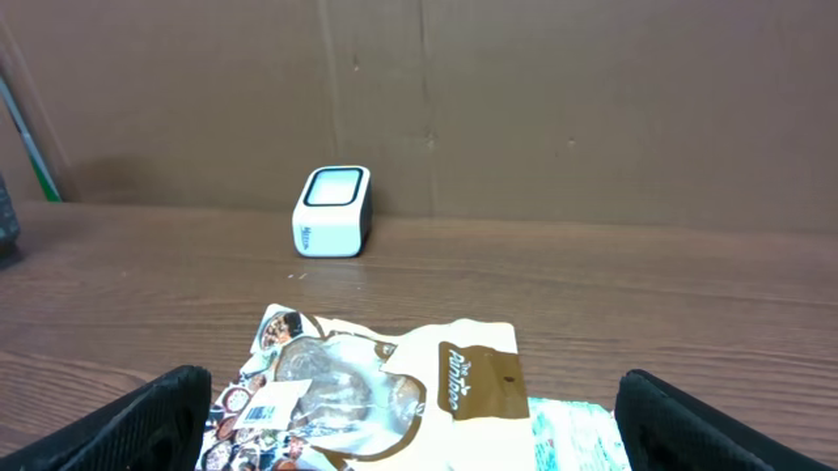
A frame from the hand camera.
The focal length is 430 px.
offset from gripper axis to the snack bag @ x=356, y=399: 1.7 inches left, then 6.5 inches down
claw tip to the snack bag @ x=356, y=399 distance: 9.2 inches
